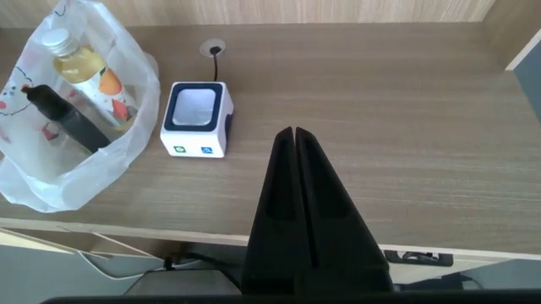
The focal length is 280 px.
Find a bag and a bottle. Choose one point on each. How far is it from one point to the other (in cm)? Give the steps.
Bag: at (53, 177), depth ≈ 41.2 cm
Bottle: at (79, 64), depth ≈ 40.8 cm
Offset in the image plane ≈ 17.4 cm
Depth offset = 41.2 - 40.8 = 0.4 cm
Distance = √(offset in the image plane² + depth offset²) = √(17.4² + 0.4²) = 17.4 cm
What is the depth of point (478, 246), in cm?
37.6
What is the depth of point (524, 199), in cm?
40.1
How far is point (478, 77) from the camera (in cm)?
51.4
